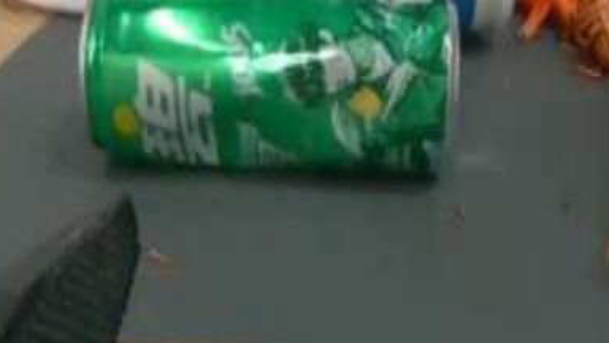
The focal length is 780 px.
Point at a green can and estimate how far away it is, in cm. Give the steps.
Pixel: (200, 72)
Edges: (81, 66), (456, 94)
Span in the image = √((456 - 81)² + (94 - 66)²) = 376 px
Physical span ≈ 14.1 cm
Distance = focal length × physical span / span in the image = 780 × 14.1 / 376 = 29.2 cm
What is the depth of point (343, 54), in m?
0.286
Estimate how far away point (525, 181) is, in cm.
31.7
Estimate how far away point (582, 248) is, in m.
0.282
